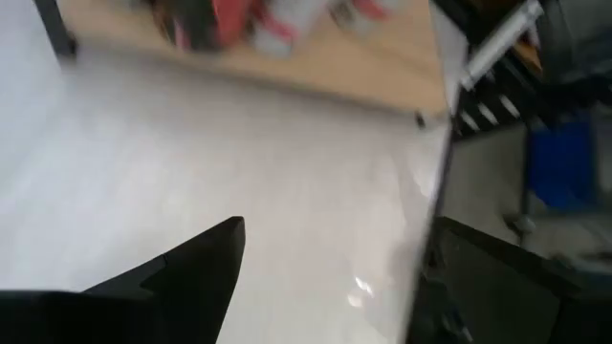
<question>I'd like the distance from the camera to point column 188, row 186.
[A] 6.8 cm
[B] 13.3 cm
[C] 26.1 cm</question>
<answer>[C] 26.1 cm</answer>
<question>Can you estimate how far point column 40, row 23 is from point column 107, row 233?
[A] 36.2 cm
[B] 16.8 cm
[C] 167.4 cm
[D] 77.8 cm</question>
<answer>[B] 16.8 cm</answer>
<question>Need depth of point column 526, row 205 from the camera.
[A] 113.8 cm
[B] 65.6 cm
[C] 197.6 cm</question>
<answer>[C] 197.6 cm</answer>
